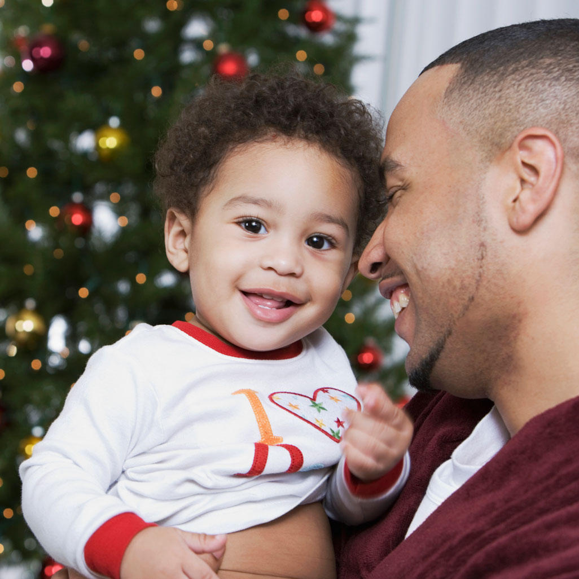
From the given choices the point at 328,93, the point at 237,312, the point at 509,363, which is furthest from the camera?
the point at 328,93

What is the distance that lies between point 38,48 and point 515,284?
2302 mm

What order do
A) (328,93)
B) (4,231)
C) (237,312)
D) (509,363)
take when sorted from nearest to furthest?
1. (509,363)
2. (237,312)
3. (328,93)
4. (4,231)

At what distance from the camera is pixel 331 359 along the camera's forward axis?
1426 millimetres

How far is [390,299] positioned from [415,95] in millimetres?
382

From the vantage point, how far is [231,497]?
1.12 m

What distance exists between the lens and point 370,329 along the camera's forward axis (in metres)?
3.09

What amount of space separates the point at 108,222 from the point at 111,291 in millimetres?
564

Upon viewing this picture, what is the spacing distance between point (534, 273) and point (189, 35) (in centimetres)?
255

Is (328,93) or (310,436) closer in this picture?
(310,436)

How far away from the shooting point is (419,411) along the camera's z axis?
1.47 m

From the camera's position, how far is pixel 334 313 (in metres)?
2.98

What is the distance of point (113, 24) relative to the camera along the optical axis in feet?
9.30

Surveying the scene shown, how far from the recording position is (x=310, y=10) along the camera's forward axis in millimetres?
3016

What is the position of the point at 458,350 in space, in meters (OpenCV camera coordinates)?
(0.27, 0.10, 1.12)

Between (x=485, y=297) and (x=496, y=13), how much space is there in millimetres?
3154

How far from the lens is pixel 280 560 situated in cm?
113

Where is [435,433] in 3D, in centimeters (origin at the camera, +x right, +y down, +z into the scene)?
(27, 27, 131)

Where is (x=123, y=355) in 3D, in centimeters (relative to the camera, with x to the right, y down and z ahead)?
(-27, 11, 115)

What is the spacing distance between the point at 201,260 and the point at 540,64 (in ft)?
2.14

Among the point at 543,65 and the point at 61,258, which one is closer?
the point at 543,65

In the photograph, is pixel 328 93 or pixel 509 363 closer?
pixel 509 363

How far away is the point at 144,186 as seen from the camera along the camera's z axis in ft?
9.38
